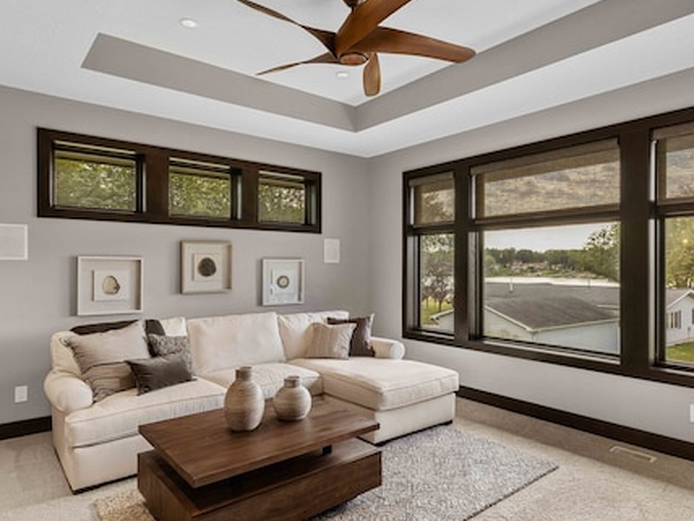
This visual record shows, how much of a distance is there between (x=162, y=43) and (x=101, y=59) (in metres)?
0.44

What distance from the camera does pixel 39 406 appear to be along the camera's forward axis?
13.3ft

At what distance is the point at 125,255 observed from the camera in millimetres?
4412

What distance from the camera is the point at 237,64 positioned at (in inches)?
160

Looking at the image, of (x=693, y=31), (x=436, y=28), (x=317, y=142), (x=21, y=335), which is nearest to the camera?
(x=693, y=31)

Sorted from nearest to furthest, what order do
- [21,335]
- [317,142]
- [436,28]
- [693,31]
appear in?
[693,31]
[436,28]
[21,335]
[317,142]

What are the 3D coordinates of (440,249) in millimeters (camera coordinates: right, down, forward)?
(1048, -121, 5293)

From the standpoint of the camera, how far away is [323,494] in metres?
2.47

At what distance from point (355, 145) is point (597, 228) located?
2719 mm

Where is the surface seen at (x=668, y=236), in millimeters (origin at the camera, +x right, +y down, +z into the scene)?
(2382, -179, 3391)

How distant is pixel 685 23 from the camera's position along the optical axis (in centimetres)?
258

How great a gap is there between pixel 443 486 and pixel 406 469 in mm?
316

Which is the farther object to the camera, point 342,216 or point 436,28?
point 342,216

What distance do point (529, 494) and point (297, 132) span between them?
3804 mm

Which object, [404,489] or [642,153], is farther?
[642,153]

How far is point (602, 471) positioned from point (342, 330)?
92.3 inches

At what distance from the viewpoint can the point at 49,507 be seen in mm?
2774

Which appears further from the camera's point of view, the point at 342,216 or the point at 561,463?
the point at 342,216

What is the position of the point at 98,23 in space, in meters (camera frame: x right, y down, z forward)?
(-1.40, -1.35, 2.94)

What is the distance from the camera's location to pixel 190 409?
3.25 meters

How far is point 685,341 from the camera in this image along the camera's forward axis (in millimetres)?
3308

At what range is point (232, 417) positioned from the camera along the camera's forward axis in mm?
2605

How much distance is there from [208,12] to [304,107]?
1465 millimetres
